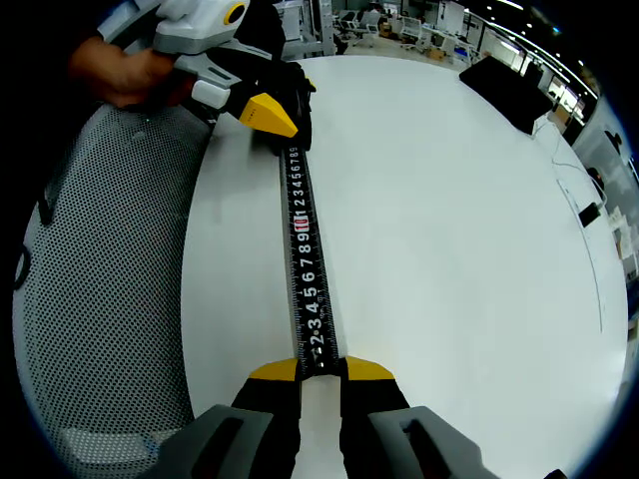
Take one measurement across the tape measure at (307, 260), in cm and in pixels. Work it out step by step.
Real span ≈ 2.2 cm
Edges: (287, 263), (323, 259)
Span in pixels = √((323 - 287)² + (263 - 259)²) = 36 px
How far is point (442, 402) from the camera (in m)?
0.106
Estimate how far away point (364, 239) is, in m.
0.154
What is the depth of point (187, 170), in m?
0.211
